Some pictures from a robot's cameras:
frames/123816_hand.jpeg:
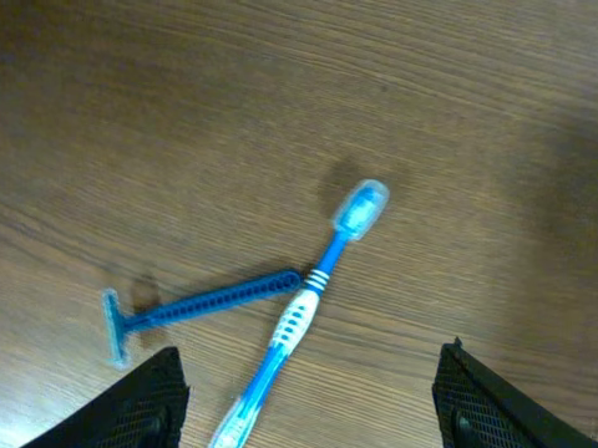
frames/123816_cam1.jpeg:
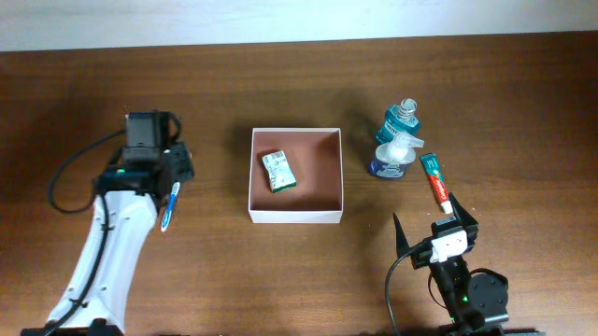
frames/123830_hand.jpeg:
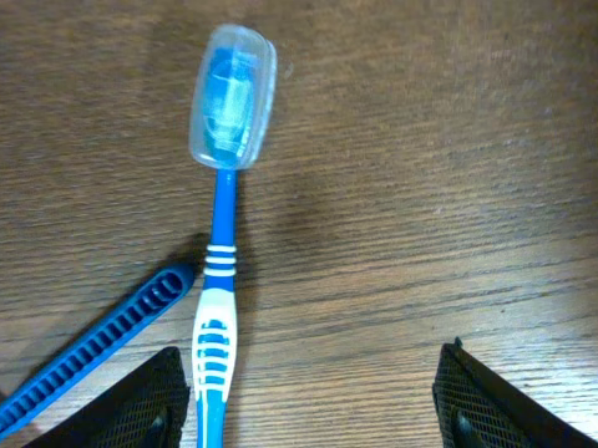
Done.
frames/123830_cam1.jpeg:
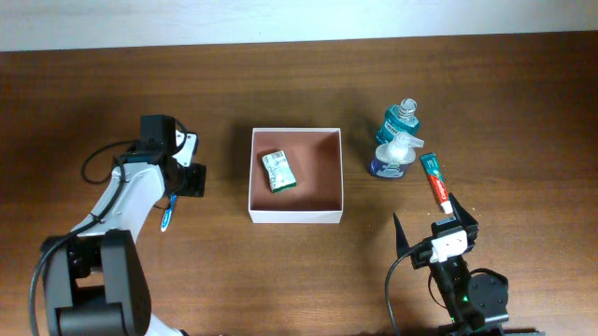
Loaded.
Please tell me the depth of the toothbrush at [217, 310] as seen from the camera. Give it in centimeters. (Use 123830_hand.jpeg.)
About 12.1 cm
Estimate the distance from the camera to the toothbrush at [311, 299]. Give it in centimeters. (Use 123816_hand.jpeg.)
About 22.8 cm
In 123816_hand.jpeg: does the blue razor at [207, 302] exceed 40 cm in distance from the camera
No
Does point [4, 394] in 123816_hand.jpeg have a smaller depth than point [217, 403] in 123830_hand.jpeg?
No
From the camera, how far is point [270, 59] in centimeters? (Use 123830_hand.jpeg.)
About 10.8 cm
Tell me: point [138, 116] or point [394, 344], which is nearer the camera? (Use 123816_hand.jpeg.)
Point [394, 344]
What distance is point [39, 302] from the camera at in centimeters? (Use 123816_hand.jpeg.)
About 25.5 cm
